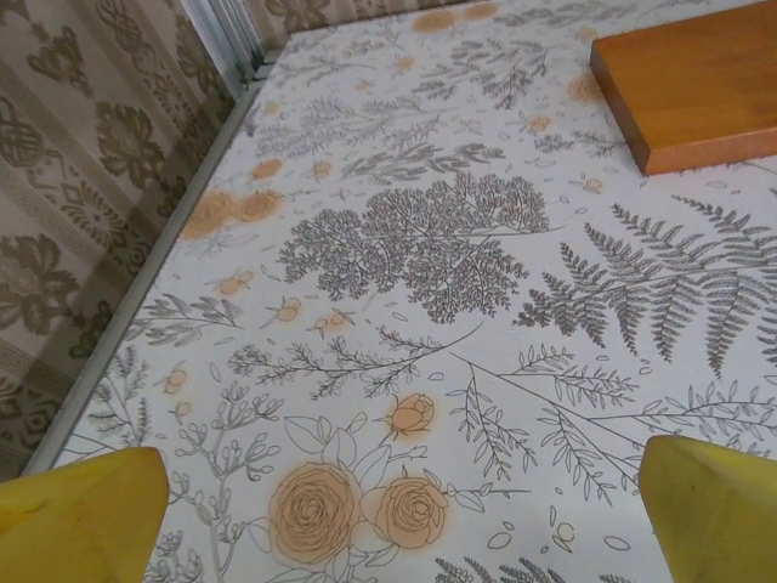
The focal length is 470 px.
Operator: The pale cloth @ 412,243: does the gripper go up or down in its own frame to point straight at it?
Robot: Down.
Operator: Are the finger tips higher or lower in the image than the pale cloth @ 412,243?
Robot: Lower.
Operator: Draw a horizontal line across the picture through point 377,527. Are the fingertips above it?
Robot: Yes.
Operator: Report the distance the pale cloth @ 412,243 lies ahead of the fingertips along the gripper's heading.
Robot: 18.3cm.
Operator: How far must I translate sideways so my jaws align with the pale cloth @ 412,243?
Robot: 0.9cm right.
